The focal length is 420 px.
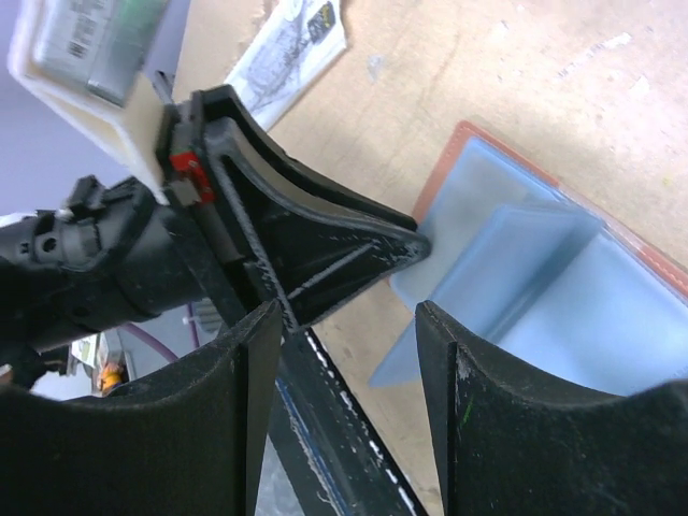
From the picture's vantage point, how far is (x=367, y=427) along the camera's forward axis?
0.916 ft

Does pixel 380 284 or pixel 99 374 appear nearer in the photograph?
pixel 380 284

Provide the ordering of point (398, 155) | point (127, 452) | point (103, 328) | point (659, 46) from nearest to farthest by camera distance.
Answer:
point (127, 452) → point (659, 46) → point (103, 328) → point (398, 155)

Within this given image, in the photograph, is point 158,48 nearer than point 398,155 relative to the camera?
No

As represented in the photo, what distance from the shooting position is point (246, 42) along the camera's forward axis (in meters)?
0.382

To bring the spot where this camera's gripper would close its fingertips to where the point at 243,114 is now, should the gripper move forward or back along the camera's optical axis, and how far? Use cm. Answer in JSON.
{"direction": "forward", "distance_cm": 2.4}

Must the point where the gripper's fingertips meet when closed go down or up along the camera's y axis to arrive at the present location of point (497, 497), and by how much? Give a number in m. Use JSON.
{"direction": "down", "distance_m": 0.025}

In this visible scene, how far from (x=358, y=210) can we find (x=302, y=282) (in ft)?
0.153

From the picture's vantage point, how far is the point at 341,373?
0.300 metres

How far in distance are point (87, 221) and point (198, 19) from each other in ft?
1.308

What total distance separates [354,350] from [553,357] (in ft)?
0.466

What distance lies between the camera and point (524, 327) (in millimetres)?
184

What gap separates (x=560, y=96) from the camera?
0.583ft

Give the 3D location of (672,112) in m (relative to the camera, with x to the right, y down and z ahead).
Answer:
(0.115, -0.054, 0.149)

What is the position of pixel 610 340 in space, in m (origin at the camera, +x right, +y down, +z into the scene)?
(0.096, 0.029, 0.156)

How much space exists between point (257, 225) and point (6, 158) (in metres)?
0.557

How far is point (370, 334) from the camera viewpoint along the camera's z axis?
27.5cm

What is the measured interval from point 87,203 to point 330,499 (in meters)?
0.255

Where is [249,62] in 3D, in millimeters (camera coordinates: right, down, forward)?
(-89, -177, 369)

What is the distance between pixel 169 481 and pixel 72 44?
111mm

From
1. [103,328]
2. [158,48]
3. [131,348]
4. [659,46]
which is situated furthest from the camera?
[131,348]

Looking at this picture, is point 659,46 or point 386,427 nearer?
point 659,46

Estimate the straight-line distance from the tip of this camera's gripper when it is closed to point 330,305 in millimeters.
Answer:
57

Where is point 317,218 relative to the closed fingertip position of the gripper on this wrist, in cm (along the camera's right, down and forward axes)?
(-1.2, -3.4, 2.3)

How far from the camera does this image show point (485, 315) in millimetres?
182

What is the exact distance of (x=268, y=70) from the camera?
1.125 feet

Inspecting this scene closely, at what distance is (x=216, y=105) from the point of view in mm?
169
